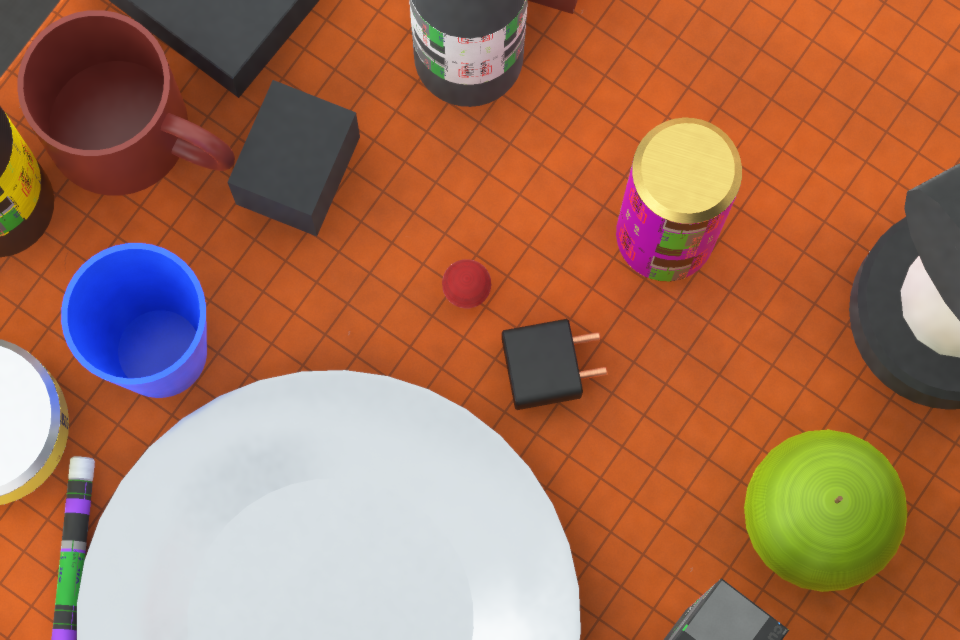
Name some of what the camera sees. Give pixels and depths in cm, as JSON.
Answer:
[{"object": "cup", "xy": [137, 319], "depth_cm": 122.4}, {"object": "block", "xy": [294, 158], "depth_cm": 120.0}]

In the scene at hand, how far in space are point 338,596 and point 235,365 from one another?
0.135 meters

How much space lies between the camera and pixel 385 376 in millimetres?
1201

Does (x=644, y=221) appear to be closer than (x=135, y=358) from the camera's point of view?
Yes

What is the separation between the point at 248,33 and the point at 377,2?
0.081 m

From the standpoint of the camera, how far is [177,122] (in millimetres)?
1179

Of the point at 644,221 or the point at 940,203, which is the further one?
the point at 644,221

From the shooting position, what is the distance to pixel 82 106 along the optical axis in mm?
1248

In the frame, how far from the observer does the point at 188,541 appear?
1.197m

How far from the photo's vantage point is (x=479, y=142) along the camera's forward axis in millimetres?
1249

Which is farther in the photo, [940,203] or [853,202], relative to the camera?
[853,202]

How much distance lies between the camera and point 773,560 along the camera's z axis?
115.4 centimetres

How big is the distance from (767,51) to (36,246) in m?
0.410

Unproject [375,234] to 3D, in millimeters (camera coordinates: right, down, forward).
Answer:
(-56, -46, 1238)

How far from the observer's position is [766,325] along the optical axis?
1.229 metres

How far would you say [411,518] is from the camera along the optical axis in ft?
3.948

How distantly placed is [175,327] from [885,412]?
379 millimetres

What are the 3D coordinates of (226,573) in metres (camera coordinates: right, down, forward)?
(-0.132, 0.132, 1.197)
